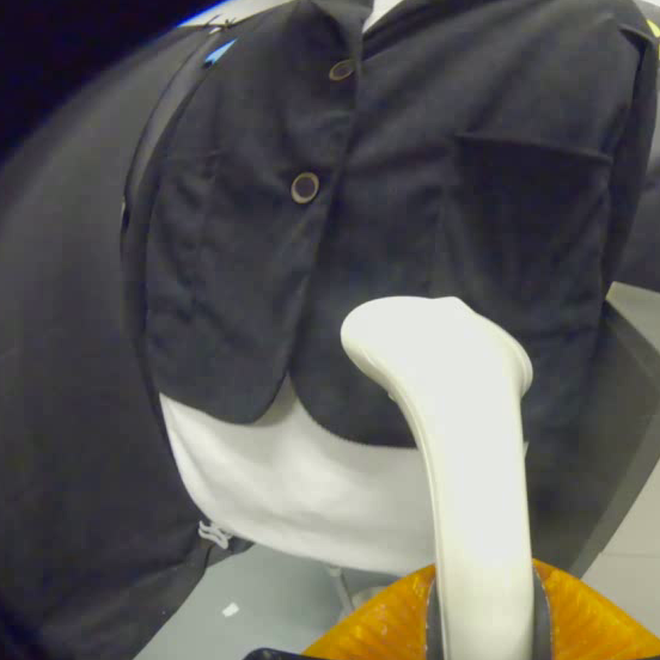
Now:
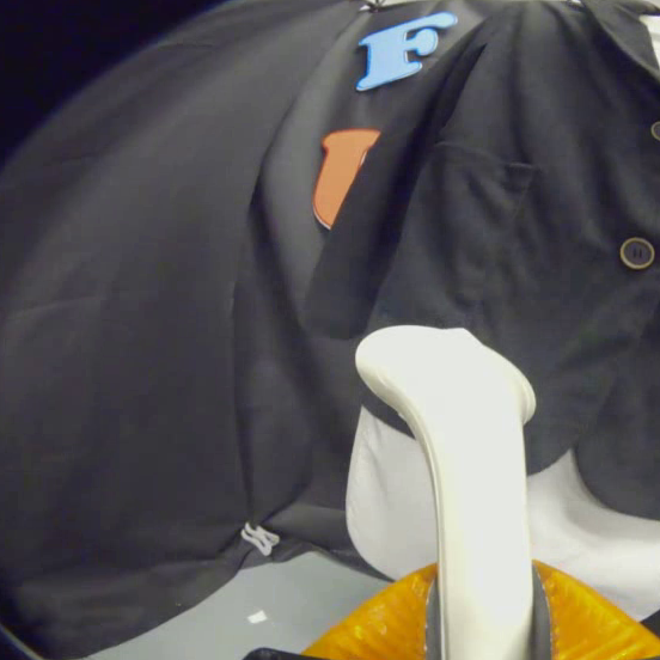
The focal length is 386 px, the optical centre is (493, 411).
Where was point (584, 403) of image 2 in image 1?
[283, 341]
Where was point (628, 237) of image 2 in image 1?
[296, 175]
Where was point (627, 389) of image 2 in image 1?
[323, 317]
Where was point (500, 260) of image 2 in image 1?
[205, 238]
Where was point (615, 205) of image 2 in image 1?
[291, 152]
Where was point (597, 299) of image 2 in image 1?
[273, 243]
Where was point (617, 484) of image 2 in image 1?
[348, 414]
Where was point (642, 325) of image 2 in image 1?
[314, 252]
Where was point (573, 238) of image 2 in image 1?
[252, 198]
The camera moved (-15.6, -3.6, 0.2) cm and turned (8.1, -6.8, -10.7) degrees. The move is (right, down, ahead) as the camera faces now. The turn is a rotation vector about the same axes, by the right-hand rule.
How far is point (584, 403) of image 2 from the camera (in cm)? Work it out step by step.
Same point in image 1: (283, 341)
Lens distortion: too large to triangulate
Estimated depth ~ 23.3 cm
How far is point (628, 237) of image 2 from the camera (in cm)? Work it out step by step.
Same point in image 1: (296, 175)
Lens distortion: too large to triangulate
Estimated depth ~ 20.8 cm
